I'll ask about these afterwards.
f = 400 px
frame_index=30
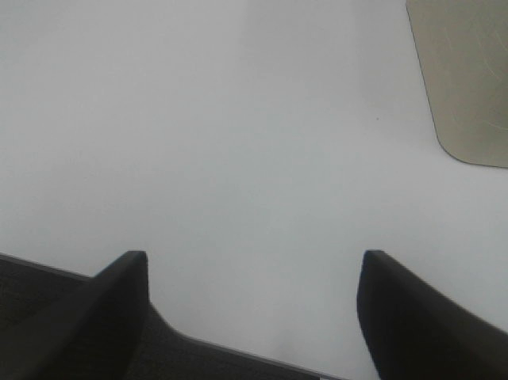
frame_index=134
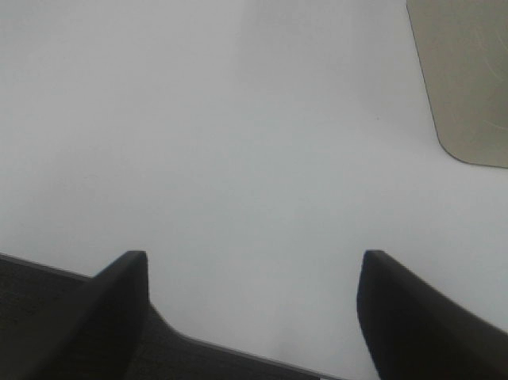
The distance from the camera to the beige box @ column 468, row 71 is 39.0 centimetres.
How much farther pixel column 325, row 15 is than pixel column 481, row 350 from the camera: 47.1 centimetres.
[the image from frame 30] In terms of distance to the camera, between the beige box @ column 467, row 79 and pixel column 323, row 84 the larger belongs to pixel column 323, row 84.
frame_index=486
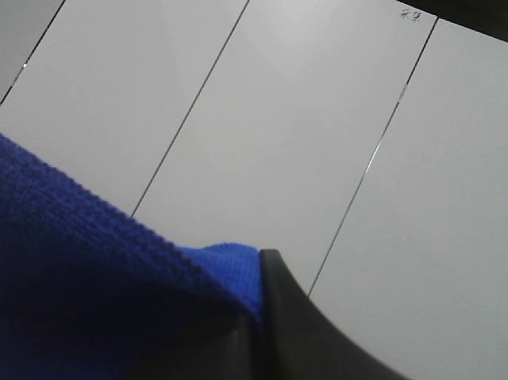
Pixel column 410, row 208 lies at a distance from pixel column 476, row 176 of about 9.7 centimetres.
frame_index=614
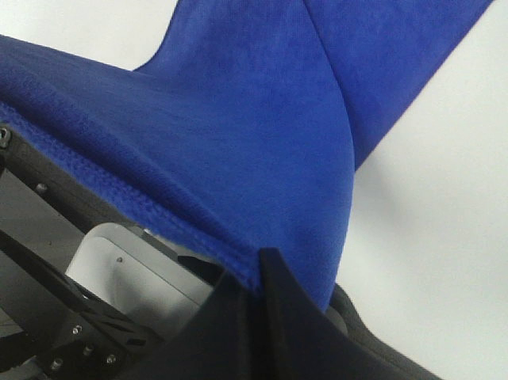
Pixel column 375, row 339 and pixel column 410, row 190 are 14.0 centimetres apart.
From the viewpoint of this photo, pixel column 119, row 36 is 49.7 centimetres away.
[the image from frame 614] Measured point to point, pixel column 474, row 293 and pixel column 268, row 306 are 32.4 centimetres apart.
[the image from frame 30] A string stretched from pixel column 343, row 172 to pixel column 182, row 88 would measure 20.3 centimetres.
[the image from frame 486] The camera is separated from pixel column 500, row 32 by 109.0 centimetres.
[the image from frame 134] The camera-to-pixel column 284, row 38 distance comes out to 50.8 centimetres.
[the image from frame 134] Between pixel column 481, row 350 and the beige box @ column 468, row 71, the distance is 38.5 centimetres.
